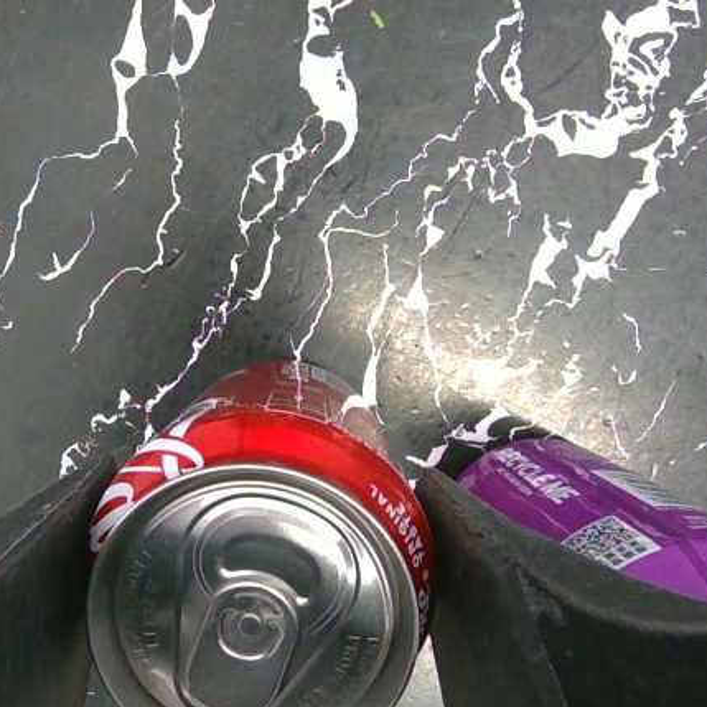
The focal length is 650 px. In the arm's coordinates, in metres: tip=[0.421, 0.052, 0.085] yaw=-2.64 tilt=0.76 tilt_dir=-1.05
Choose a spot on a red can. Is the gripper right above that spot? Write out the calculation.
Red can: at (259, 569)
Where the gripper would land: (263, 482)
Error right in the picture ~ 0.001 m
Error up in the picture ~ -0.002 m
Picture right, in the arm's axes = (cos(yaw), sin(yaw)) = (cos(-2.64), sin(-2.64)) = (-0.877, -0.481)
Picture up, in the arm's axes = (-sin(yaw), cos(yaw)) = (0.481, -0.877)
Move = error right * picture right + error up * picture up = 0.001 * (-0.877, -0.481) + (-0.002) * (0.481, -0.877) = (-0.002, 0.001) m
Goal = tip + move = (0.421, 0.052) + (-0.002, 0.001) = (0.419, 0.053) m
Length of the move = sqrt((-0.002)**2 + 0.001**2) = 0.002 m
Lined up (within 0.02 m)? 0.002 < 0.02, so yes
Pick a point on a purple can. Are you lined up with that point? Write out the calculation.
Purple can: at (679, 546)
Where the gripper would land: (263, 482)
Error right in the picture ~ 0.077 m
Error up in the picture ~ -0.003 m
Picture right, in the arm's axes = (cos(yaw), sin(yaw)) = (cos(-2.64), sin(-2.64)) = (-0.877, -0.481)
Picture up, in the arm's axes = (-sin(yaw), cos(yaw)) = (0.481, -0.877)
Move = error right * picture right + error up * picture up = 0.077 * (-0.877, -0.481) + (-0.003) * (0.481, -0.877) = (-0.069, -0.034) m
Goal = tip + move = (0.421, 0.052) + (-0.069, -0.034) = (0.352, 0.018) m
Length of the move = sqrt((-0.069)**2 + (-0.034)**2) = 0.077 m
Lined up (within 0.02 m)? 0.077 >= 0.02, so no
